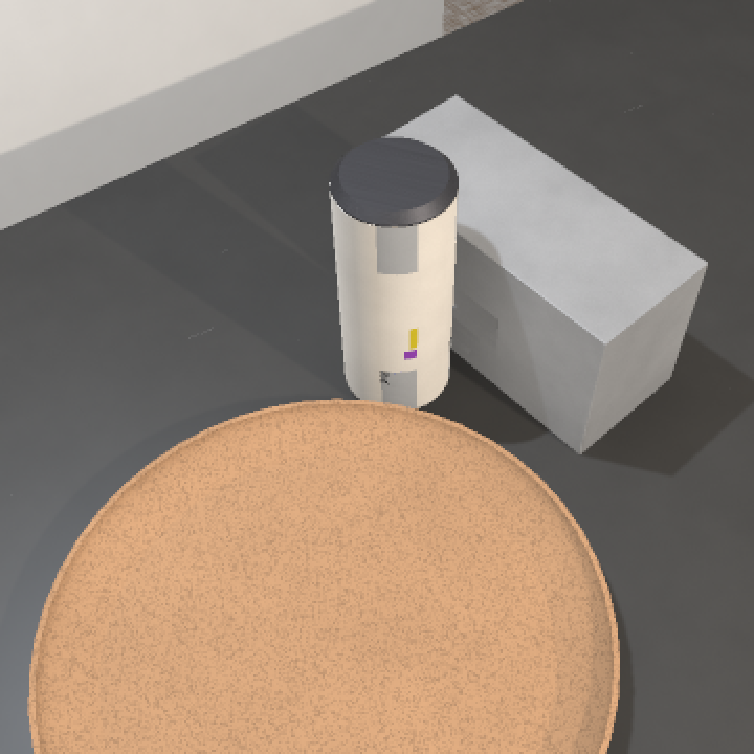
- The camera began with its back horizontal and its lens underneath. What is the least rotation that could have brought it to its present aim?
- About 38 deg.
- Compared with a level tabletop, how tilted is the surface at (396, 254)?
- About 90 deg.
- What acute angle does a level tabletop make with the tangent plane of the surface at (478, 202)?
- About 0 deg.
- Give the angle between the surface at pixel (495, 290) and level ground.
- About 90 deg.
